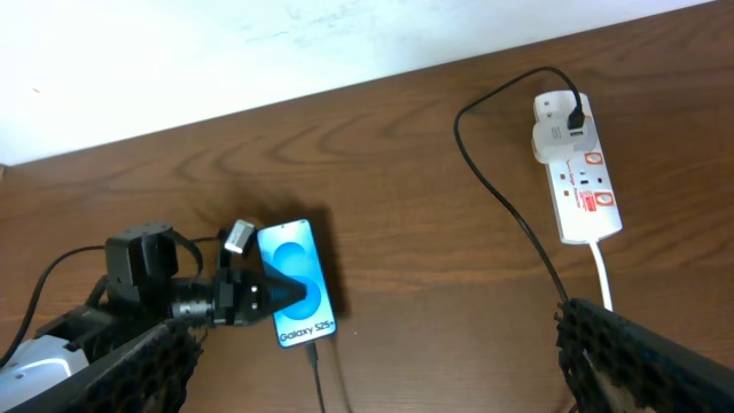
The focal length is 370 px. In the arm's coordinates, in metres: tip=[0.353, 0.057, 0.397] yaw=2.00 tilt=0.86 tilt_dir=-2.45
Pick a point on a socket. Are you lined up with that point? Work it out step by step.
Socket: pixel (582, 193)
Going straight down, the gripper lands at: (460, 357)
Error right in the image: about 0.161 m
Error up in the image: about 0.185 m
Image right, in the arm's axes = (cos(yaw), sin(yaw)) = (cos(2.00), sin(2.00)) = (-0.416, 0.909)
Image up, in the arm's axes = (-sin(yaw), cos(yaw)) = (-0.909, -0.416)
Move = error right * image right + error up * image up = 0.161 * (-0.416, 0.909) + 0.185 * (-0.909, -0.416) = (-0.235, 0.069) m
Goal = tip + move = (0.353, 0.057) + (-0.235, 0.069) = (0.118, 0.126) m
Length of the move = sqrt((-0.235)^2 + 0.069^2) = 0.245 m
Lined up (within 0.02 m)? 0.245 >= 0.02, so no
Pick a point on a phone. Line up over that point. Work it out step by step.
Phone: pixel (304, 320)
Going straight down, the gripper lands at: (460, 357)
Error right in the image: about -0.185 m
Error up in the image: about 0.041 m
Image right, in the arm's axes = (cos(yaw), sin(yaw)) = (cos(2.00), sin(2.00)) = (-0.416, 0.909)
Image up, in the arm's axes = (-sin(yaw), cos(yaw)) = (-0.909, -0.416)
Move = error right * image right + error up * image up = -0.185 * (-0.416, 0.909) + 0.041 * (-0.909, -0.416) = (0.040, -0.185) m
Goal = tip + move = (0.353, 0.057) + (0.040, -0.185) = (0.393, -0.128) m
Length of the move = sqrt(0.040^2 + (-0.185)^2) = 0.189 m
Lined up before moving (within 0.02 m)? 0.189 >= 0.02, so no
